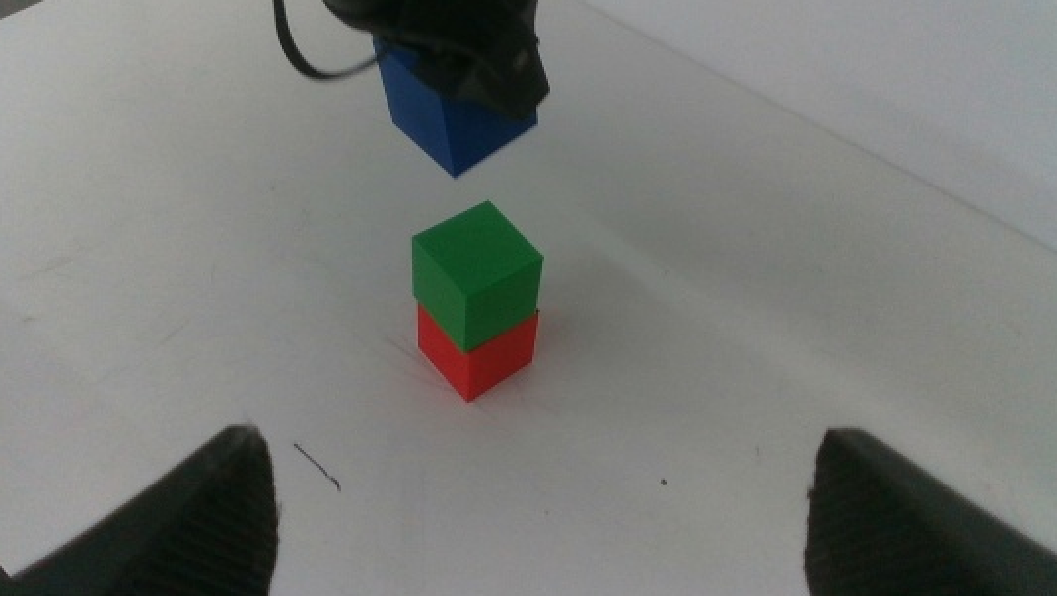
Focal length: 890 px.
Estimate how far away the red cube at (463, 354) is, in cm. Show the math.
Real size ≈ 6.5 cm
Edge pixels: (420, 352), (531, 358)
Apparent size = √((531 − 420)² + (358 − 352)²) = 111 px
Distance from the camera = focal length × real size ÷ apparent size = 890 × 6.5 ÷ 111 = 52.1 cm
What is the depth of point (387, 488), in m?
0.475
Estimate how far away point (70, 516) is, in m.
0.453
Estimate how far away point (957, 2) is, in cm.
59.9
